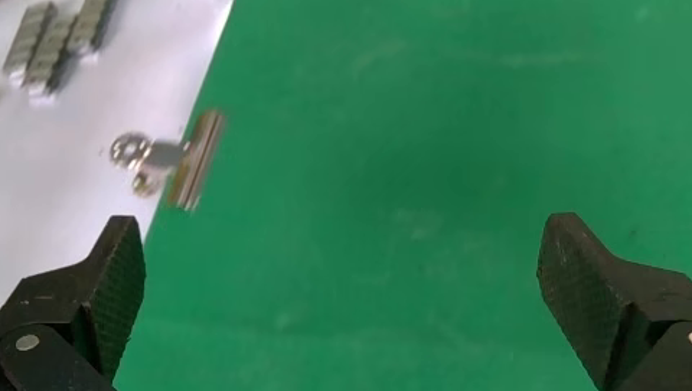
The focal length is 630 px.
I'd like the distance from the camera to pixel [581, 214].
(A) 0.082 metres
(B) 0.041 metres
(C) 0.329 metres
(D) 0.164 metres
C
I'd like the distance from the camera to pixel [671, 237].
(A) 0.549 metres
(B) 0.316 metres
B
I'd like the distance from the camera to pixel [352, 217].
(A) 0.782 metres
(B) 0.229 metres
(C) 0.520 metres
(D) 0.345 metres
D
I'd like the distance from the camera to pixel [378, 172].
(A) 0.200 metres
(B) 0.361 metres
B
